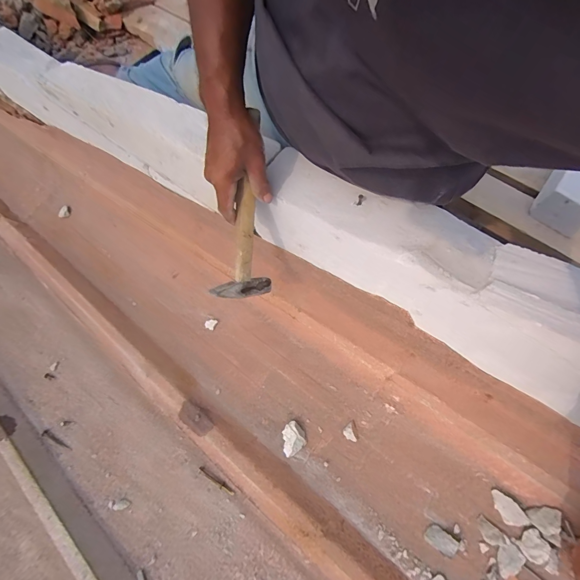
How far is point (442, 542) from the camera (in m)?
0.490
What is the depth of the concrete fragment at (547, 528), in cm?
48.5
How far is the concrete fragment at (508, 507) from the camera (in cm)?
50.5
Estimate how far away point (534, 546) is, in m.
0.469
